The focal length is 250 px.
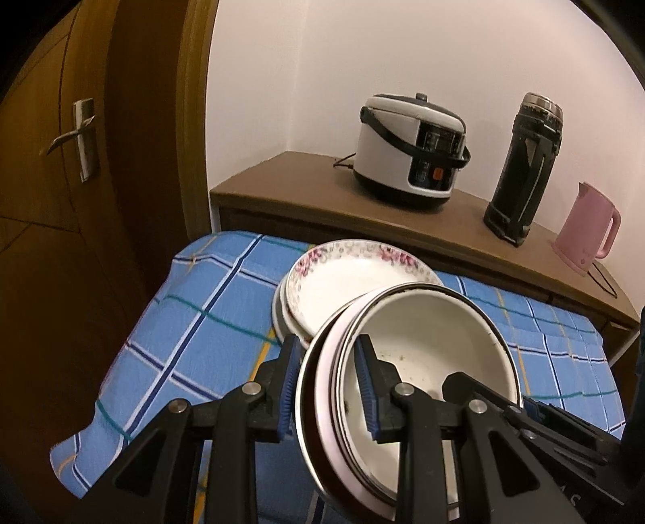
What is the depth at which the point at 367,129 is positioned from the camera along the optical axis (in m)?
0.382

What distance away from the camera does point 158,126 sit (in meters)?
0.250

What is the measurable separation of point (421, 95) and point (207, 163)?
0.390 metres

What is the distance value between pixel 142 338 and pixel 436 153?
0.487m

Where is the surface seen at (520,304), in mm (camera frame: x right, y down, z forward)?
(339, 47, 330)

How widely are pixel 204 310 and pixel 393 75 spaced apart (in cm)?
72.6

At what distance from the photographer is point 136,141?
0.876 ft

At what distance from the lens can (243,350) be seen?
220 millimetres

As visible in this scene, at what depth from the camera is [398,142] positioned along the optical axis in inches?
13.49

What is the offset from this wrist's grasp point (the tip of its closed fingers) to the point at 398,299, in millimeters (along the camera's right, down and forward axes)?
(36, -24, -13)

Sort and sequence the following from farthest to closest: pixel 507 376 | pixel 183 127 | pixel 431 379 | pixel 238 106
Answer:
pixel 238 106, pixel 183 127, pixel 431 379, pixel 507 376

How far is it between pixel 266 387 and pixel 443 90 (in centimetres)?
78.3

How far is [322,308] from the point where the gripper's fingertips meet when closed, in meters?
0.127

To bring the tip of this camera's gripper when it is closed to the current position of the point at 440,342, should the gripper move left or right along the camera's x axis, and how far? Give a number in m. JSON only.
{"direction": "right", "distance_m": 0.071}

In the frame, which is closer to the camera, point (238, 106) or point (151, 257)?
point (238, 106)

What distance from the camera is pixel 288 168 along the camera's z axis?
0.536 m

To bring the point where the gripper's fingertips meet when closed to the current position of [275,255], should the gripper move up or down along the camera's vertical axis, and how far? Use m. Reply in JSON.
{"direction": "up", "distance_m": 0.065}

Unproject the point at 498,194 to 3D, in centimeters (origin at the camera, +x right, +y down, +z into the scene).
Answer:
(36.9, -17.6, 41.0)

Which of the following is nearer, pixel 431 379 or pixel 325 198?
pixel 431 379

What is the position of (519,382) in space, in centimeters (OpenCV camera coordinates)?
(10.9, 5.9, 9.8)

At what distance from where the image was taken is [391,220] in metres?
0.380

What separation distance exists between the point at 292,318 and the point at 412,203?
1.081ft

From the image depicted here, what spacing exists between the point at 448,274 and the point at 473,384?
0.291m

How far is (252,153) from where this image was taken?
499 mm

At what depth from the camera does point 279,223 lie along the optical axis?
41.1 centimetres

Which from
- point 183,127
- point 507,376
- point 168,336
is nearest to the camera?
point 507,376
